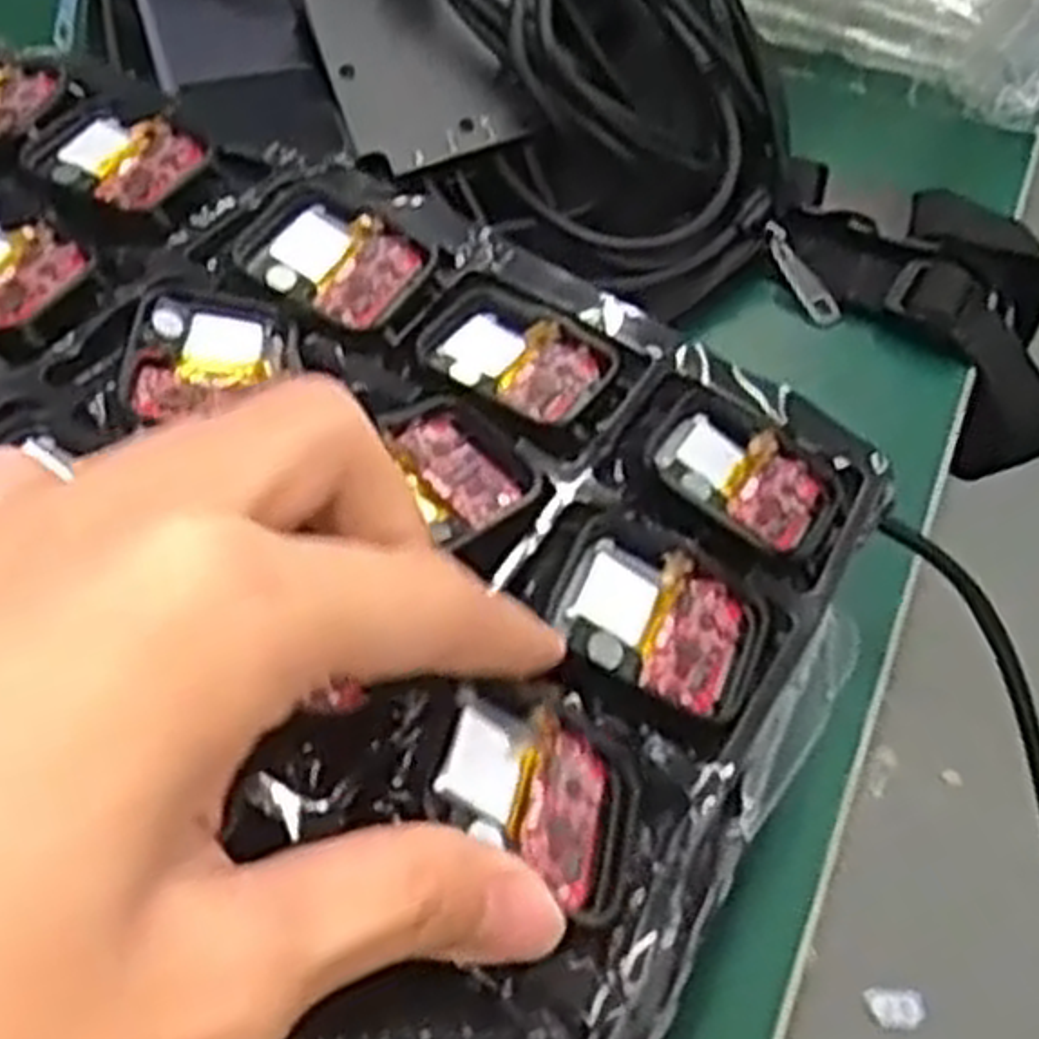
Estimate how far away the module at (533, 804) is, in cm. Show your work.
Edge pixels: (449, 735), (609, 867)
True size ~ 3.7 cm
Size in pixels = sqrt((609 - 449)**2 + (867 - 735)**2) = 207 px
Focal length ~ 1390 px
Depth = focal length * true size / size in pixels = 1390 * 3.7 / 207 = 24.8 cm
